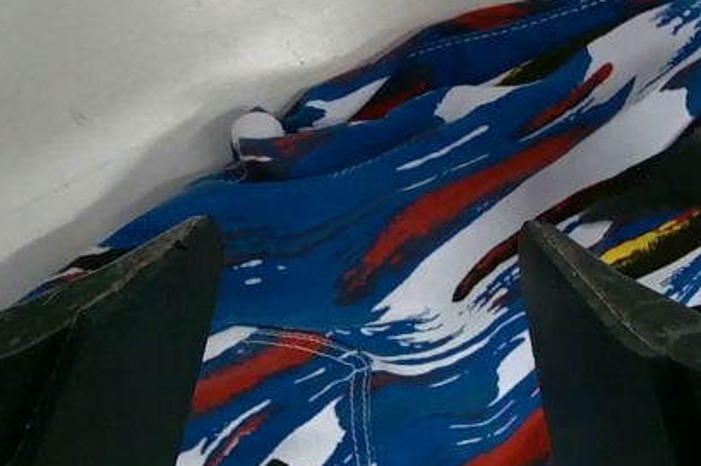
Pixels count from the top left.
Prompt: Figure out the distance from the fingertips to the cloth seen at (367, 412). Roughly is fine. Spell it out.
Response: eighteen centimetres

